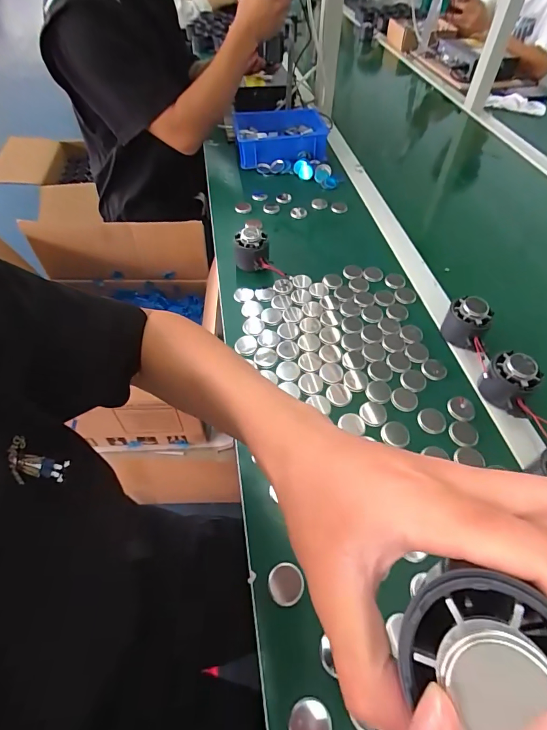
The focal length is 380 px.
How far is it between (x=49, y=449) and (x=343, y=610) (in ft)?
0.71

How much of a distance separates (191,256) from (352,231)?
372 millimetres

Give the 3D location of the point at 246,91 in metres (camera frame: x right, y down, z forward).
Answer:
(-0.071, -0.723, 0.933)

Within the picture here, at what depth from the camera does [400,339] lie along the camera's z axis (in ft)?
1.71

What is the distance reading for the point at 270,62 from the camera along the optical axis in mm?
786

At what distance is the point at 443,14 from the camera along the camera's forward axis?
1.21m

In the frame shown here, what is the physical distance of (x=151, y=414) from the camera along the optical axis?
765 millimetres

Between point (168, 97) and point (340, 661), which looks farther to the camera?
point (168, 97)

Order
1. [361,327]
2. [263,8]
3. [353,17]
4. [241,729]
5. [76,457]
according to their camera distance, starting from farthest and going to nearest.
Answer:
[353,17] → [263,8] → [361,327] → [241,729] → [76,457]

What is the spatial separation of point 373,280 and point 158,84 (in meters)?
0.63

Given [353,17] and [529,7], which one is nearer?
[529,7]

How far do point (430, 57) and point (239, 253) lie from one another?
130.0cm

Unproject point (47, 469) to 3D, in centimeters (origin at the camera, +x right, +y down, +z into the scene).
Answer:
(-15.1, 6.8, 27.2)

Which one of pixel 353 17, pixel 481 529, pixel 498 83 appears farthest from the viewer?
pixel 353 17

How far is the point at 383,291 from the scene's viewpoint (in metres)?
0.57

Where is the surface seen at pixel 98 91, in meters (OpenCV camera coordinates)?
(-0.348, -0.549, 0.716)

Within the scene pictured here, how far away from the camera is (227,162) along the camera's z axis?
0.86 metres

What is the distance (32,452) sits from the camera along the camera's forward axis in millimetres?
260

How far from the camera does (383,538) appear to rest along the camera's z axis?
147 millimetres

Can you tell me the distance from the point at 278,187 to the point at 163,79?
0.35m

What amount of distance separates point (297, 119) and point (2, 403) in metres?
0.90

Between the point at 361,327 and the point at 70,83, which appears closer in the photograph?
the point at 361,327

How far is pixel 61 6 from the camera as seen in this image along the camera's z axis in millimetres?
617
